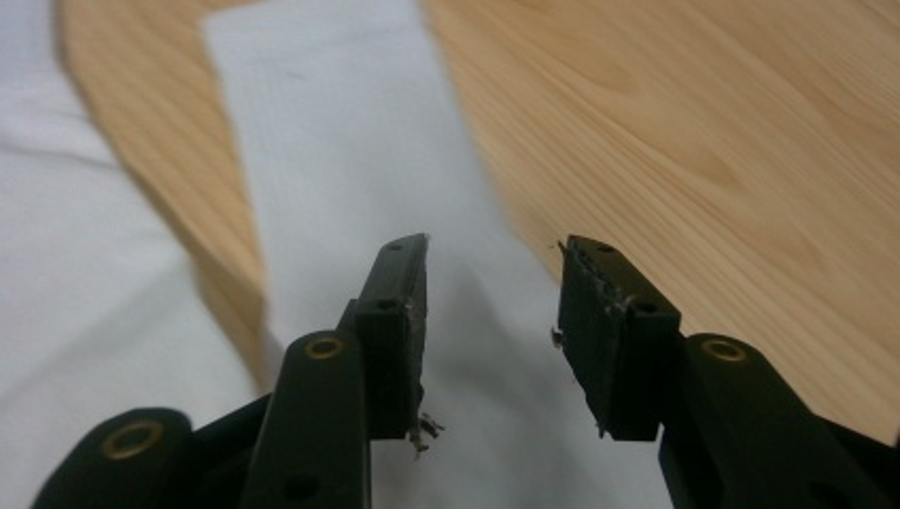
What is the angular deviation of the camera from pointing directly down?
roughly 18 degrees

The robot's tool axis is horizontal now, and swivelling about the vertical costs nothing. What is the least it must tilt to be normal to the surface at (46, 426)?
roughly 88 degrees

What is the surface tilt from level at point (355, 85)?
roughly 1 degree

